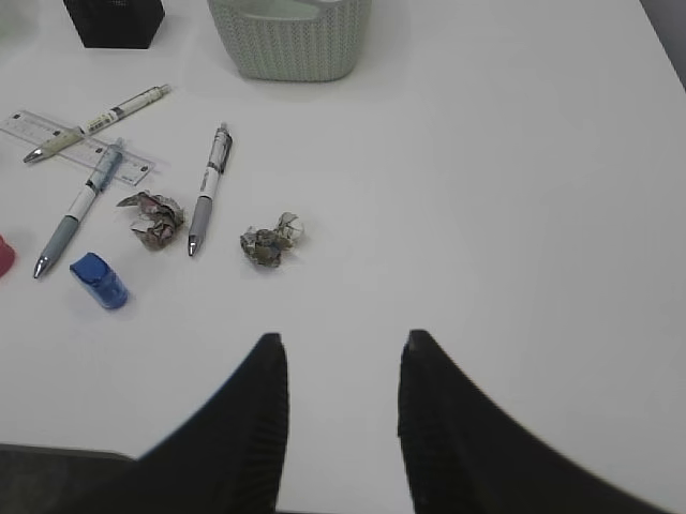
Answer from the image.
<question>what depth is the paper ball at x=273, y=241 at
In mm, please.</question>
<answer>The camera is 391mm from the paper ball at x=273, y=241.</answer>
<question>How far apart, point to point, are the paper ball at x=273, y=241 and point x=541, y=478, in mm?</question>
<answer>Close to 336mm.</answer>
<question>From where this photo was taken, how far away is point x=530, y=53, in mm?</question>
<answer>It's roughly 549mm from the lens.</answer>
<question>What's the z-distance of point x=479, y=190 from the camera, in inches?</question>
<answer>The camera is 17.4in from point x=479, y=190.</answer>
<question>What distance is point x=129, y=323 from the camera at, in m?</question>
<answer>Somewhere near 0.375m.</answer>
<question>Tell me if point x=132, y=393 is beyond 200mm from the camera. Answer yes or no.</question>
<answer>yes</answer>
